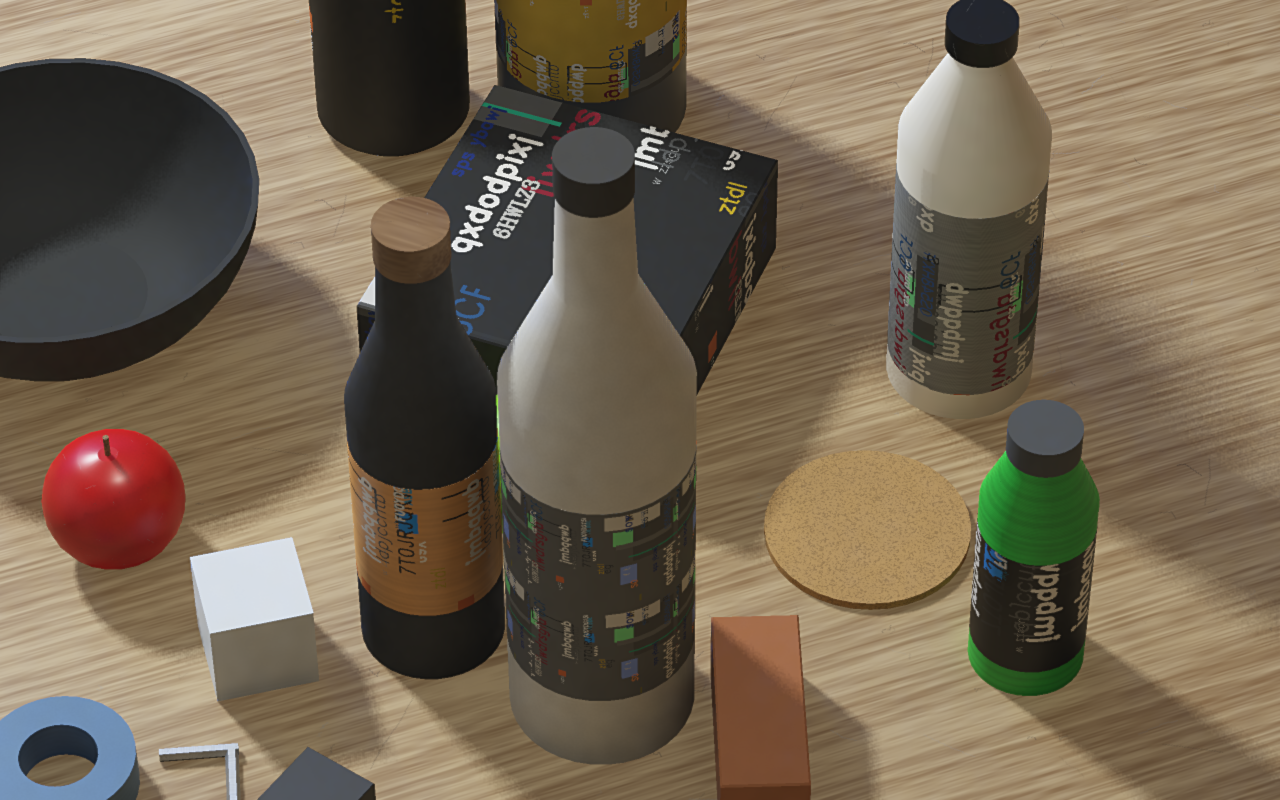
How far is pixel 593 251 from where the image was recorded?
63.48 inches

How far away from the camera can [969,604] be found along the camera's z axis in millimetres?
1848

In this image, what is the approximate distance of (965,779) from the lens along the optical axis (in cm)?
178.3

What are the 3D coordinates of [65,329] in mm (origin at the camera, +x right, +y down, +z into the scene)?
(-254, -31, 1956)

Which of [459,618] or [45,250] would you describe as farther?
[45,250]

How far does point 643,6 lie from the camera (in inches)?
77.67

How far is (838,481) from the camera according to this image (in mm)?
1891

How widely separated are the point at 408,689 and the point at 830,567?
18.6 cm

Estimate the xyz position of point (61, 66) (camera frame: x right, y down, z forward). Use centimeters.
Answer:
(-26.0, -15.0, 198.9)

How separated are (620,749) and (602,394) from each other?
0.650ft

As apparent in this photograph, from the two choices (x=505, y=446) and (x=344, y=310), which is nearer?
(x=505, y=446)

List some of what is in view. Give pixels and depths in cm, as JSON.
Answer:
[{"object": "coaster", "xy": [867, 530], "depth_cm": 187.1}, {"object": "box", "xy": [759, 709], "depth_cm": 176.1}]

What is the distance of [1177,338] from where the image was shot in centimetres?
195.5

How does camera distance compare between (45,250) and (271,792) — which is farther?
(45,250)

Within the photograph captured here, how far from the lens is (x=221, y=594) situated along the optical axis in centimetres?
179.6

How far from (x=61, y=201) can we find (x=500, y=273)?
22.8 centimetres

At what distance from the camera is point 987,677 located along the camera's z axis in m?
1.815

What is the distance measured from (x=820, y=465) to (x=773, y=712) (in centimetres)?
16.9
